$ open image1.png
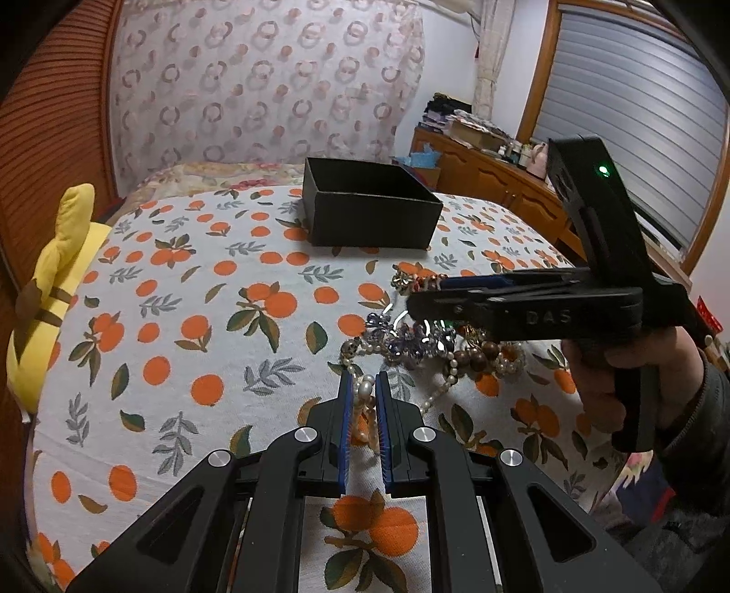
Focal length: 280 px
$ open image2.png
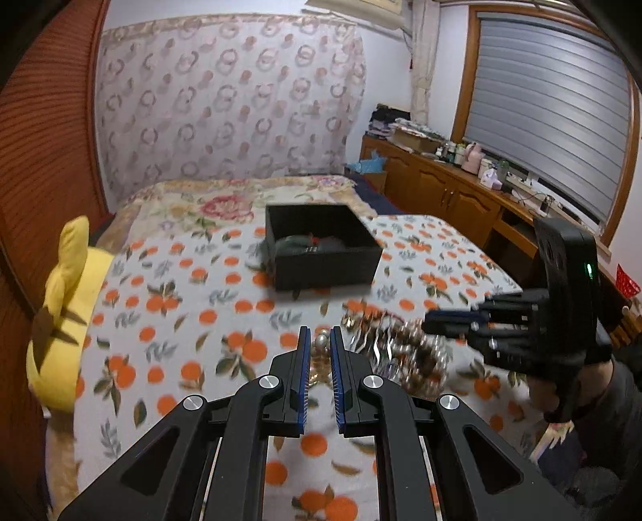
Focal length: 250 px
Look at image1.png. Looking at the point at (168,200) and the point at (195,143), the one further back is the point at (195,143).
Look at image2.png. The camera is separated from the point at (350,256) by 11.2 inches.
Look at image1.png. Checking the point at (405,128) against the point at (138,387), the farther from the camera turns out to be the point at (405,128).
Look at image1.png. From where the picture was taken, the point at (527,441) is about 6.0 inches away.
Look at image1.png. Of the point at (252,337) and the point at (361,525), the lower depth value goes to the point at (361,525).
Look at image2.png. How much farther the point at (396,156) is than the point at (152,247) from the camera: 59.0 inches.
